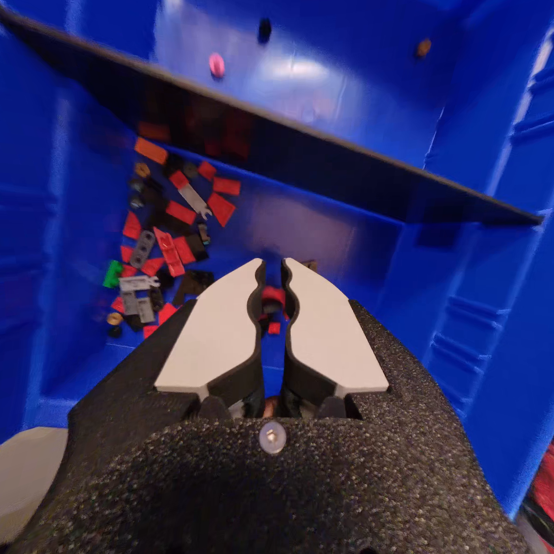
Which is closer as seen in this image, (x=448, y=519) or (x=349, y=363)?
(x=448, y=519)

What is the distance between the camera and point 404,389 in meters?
0.06

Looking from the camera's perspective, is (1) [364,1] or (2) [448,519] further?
(1) [364,1]

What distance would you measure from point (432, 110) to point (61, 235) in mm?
228

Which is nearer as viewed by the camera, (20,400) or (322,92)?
(20,400)

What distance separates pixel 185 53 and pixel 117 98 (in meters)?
0.07

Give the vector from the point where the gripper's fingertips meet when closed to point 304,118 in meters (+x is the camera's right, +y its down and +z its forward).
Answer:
(0.019, -0.091, 0.001)

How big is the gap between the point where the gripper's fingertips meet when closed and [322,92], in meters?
0.11

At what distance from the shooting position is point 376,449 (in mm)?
48

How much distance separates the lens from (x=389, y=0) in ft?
0.46

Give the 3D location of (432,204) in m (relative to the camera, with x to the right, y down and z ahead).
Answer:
(0.078, -0.037, 0.117)

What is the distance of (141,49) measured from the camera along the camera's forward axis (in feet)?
0.38

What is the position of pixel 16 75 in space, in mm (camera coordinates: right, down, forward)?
(-76, -59, 68)

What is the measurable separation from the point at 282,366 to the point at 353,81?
0.656 feet

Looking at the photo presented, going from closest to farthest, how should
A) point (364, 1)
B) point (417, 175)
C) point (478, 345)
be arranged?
1. point (417, 175)
2. point (478, 345)
3. point (364, 1)

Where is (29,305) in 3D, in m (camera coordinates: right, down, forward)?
(-0.097, 0.011, 0.092)

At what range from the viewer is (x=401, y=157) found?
0.532ft

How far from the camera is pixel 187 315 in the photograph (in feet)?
0.28

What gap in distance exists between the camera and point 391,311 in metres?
0.17

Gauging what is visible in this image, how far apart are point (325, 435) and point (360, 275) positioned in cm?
14.0

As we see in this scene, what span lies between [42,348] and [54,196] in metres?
0.07

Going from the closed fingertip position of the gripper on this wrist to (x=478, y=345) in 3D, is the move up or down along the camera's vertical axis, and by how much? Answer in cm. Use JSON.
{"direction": "down", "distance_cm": 4.3}

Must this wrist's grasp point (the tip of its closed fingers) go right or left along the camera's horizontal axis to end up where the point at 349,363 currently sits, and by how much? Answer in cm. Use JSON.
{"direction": "right", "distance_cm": 2.4}

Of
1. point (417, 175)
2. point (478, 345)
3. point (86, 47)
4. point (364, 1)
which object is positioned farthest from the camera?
point (364, 1)

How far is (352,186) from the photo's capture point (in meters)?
0.12

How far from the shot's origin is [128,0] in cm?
10.1

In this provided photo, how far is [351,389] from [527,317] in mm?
96
